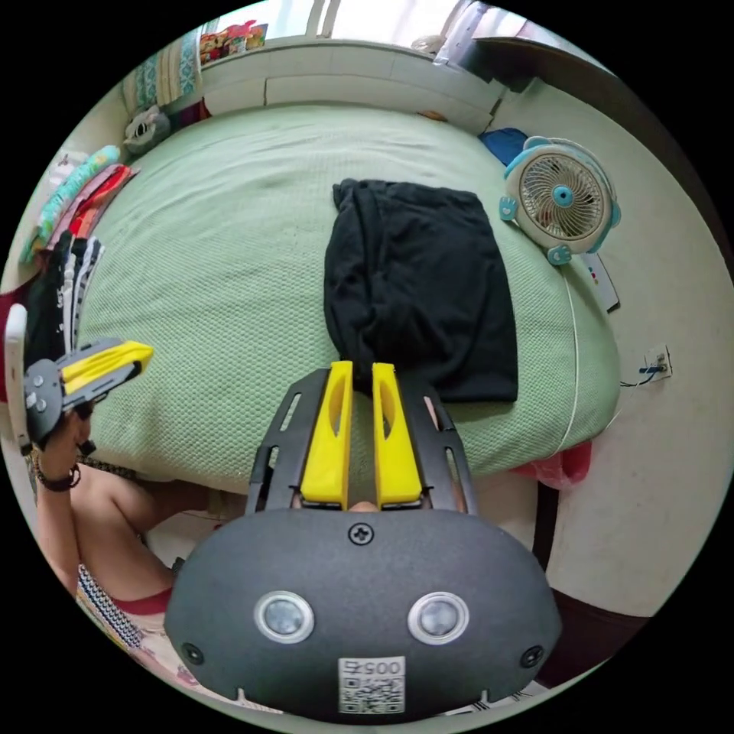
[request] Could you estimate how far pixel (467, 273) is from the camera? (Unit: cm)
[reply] about 28 cm
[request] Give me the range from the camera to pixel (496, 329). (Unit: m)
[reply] about 0.28 m
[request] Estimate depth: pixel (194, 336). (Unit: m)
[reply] about 0.23 m
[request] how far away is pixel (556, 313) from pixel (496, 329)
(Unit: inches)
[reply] about 9 in
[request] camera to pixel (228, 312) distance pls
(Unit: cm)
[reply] about 25 cm
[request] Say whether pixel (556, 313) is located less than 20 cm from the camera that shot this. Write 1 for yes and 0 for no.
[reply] 0
